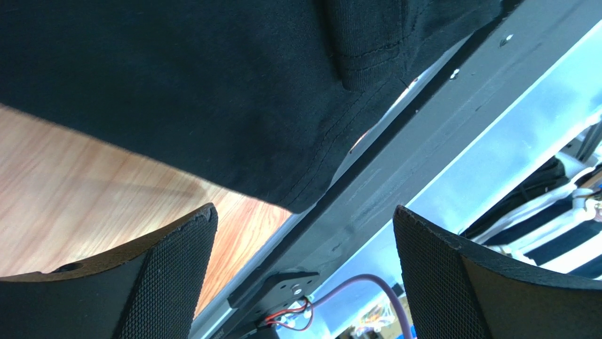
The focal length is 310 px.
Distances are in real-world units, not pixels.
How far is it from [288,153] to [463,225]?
580 mm

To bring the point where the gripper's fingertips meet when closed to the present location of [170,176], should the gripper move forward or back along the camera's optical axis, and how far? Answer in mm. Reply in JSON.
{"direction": "back", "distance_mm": 19}

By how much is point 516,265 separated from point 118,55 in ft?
0.40

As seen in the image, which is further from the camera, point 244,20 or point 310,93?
point 310,93

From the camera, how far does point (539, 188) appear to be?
88.9 centimetres

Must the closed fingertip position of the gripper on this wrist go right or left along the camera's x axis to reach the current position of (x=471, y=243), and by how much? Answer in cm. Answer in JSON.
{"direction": "right", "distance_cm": 5.4}

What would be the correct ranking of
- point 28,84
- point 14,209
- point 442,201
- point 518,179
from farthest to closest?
point 518,179
point 442,201
point 14,209
point 28,84

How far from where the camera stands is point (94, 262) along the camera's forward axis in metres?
0.08

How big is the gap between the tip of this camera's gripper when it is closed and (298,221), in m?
0.09

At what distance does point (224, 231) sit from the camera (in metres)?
0.18

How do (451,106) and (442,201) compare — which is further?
(442,201)

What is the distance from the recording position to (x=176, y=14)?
0.281 ft

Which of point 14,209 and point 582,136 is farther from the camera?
point 582,136

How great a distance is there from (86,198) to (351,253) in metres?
0.27

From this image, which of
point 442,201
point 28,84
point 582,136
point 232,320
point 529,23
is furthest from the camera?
point 582,136

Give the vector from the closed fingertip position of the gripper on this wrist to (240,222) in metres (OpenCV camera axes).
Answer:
(-0.039, 0.012, 0.036)

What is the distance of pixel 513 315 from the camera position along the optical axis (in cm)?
6.3

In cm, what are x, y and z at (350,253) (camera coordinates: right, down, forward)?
(4.9, 8.8, 33.1)

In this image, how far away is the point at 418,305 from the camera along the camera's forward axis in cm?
11.4

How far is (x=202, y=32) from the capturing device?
9.3cm

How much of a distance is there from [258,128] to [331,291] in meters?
0.30

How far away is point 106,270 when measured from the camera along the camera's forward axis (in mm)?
71

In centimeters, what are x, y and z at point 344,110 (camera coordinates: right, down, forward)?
(1.9, -2.9, 14.6)

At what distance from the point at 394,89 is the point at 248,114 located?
0.238 ft

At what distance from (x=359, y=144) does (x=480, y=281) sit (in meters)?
0.13

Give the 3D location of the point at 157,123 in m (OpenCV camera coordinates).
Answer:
(-0.052, -0.017, 0.106)

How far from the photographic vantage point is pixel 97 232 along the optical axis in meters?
0.13
